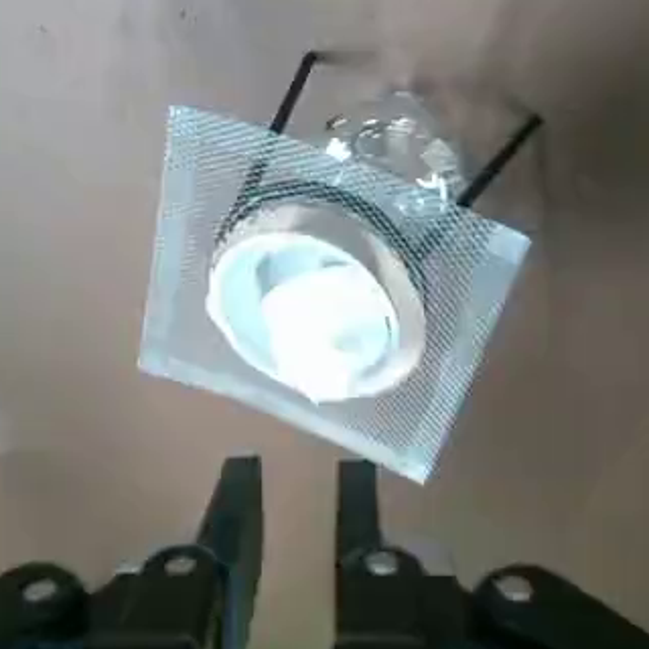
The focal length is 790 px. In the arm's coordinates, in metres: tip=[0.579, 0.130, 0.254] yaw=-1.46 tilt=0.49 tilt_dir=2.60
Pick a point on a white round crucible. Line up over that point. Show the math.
White round crucible: at (315, 305)
Going straight down, the gripper lands at: (435, 219)
Gap right in the image ≈ -0.041 m
Gap up in the image ≈ -0.039 m
Image right, in the arm's axes = (cos(yaw), sin(yaw)) = (cos(-1.46), sin(-1.46)) = (0.111, -0.994)
Image up, in the arm's axes = (-sin(yaw), cos(yaw)) = (0.994, 0.111)
Move = gap right · image right + gap up · image up = -0.041 · (0.111, -0.994) + (-0.039) · (0.994, 0.111) = (-0.043, 0.036) m
New position = tip + move = (0.579, 0.130) + (-0.043, 0.036) = (0.536, 0.166) m
Distance to move = √((-0.043)² + 0.036²) = 0.056 m
Already lined up (within 0.02 m)? 0.056 ≥ 0.02, so no
